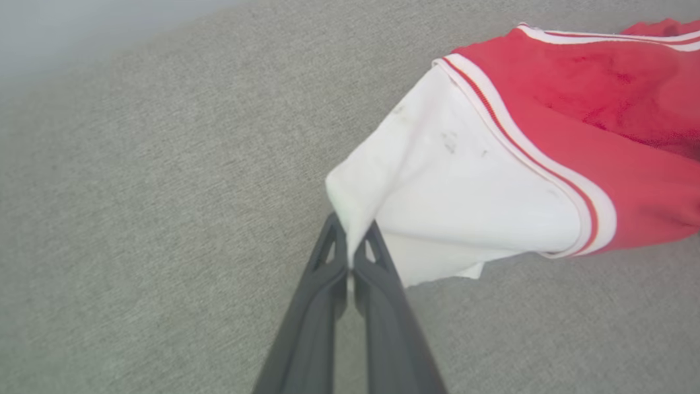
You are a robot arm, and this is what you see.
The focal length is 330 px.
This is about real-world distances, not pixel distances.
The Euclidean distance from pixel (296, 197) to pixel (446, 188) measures 9.8 centimeters.
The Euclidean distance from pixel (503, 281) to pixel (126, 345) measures 20.6 centimeters.
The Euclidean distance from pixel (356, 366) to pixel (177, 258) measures 11.5 centimeters.
